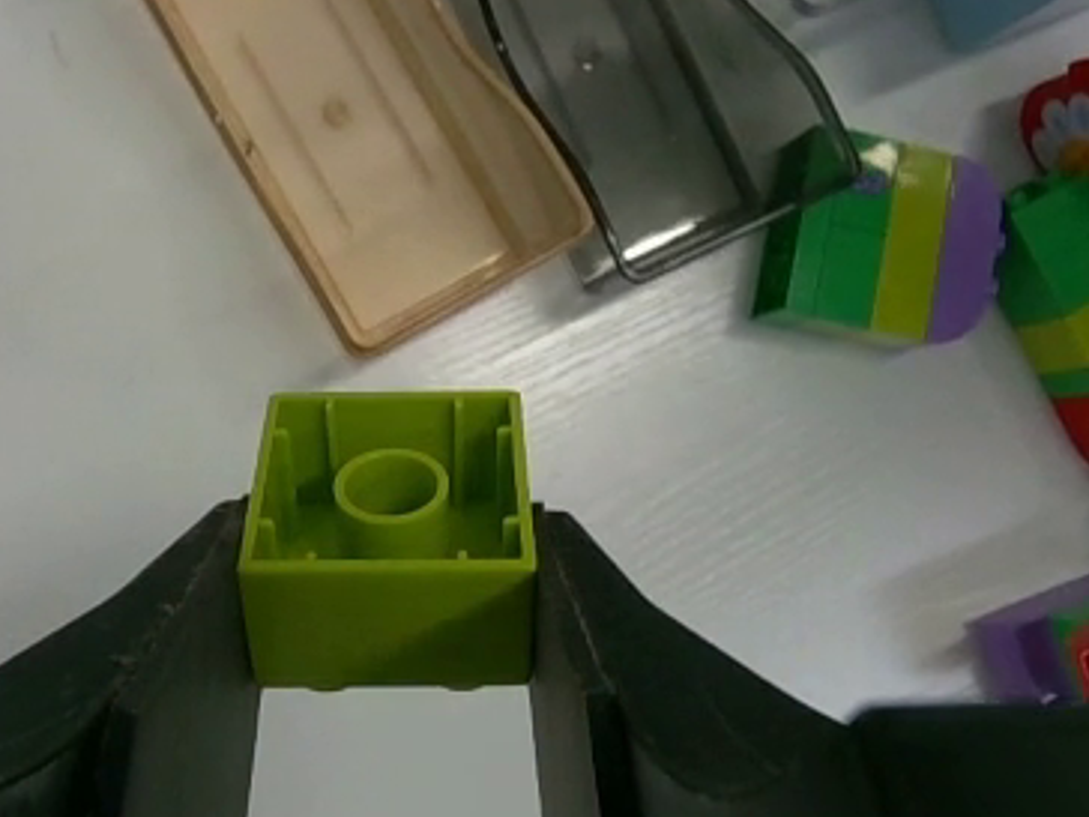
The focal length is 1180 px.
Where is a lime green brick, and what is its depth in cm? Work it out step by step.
Location: (387, 567)
Edges: (243, 540), (534, 540)
Apparent size = 534 - 243 = 291 px
Actual size ≈ 3.2 cm
Distance from the camera = focal length × actual size / apparent size = 1180 × 3.2 / 291 = 13.0 cm
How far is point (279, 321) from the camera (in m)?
0.387
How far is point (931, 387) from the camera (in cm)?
40.9
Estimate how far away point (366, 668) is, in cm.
13.4
